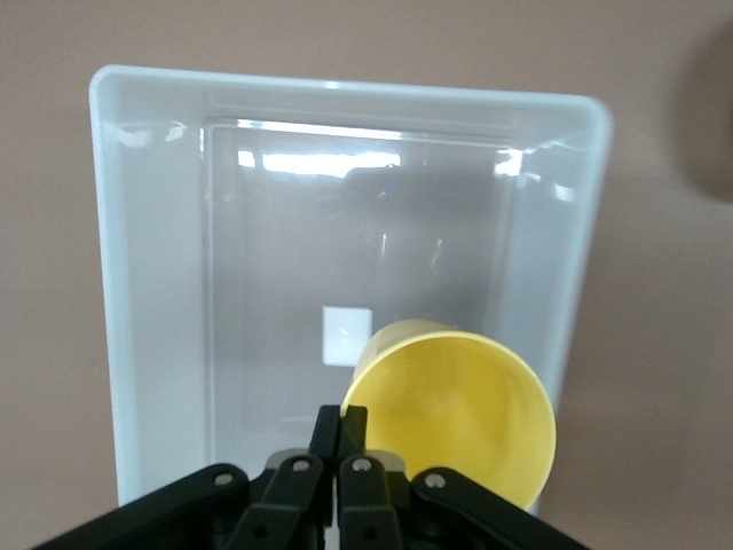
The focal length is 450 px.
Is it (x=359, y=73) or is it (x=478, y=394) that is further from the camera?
(x=359, y=73)

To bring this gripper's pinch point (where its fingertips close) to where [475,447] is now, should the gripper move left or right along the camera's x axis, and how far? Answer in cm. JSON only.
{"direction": "right", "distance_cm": 5.9}

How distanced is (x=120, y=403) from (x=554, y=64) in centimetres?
33.9

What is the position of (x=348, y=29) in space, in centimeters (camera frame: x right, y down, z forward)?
(-1.4, -16.4, 28.9)

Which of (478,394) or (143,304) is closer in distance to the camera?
(478,394)

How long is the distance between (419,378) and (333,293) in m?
0.112

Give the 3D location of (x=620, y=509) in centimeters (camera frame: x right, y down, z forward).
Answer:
(20.0, 18.4, 35.2)

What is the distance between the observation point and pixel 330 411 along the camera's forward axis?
0.502 ft

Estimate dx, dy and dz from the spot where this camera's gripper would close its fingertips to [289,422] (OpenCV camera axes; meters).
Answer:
(-0.055, 0.052, 0.191)

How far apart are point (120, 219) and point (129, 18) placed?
159 millimetres

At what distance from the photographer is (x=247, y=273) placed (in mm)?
329

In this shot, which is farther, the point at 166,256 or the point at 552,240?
the point at 166,256

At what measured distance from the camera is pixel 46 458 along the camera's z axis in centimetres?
37.7

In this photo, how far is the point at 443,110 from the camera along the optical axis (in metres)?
0.233

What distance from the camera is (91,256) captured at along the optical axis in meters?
0.335

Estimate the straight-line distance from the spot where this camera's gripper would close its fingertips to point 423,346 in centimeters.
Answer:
9.0

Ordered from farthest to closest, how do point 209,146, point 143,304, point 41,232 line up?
point 41,232
point 209,146
point 143,304

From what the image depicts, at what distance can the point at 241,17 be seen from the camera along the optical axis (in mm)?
291

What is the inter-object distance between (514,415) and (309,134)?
21.9cm

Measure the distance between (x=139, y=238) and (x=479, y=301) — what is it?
22.7 cm

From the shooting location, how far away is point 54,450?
375 millimetres

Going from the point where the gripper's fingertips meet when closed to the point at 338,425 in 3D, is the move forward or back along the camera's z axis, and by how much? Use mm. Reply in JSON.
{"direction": "back", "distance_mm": 20}

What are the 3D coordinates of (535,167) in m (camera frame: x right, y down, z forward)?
(0.110, -0.074, 0.294)

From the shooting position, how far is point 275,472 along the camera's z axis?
0.118 meters

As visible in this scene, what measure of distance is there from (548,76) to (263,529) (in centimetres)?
30.3

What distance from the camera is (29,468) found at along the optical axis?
1.249 ft

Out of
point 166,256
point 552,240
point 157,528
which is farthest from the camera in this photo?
point 166,256
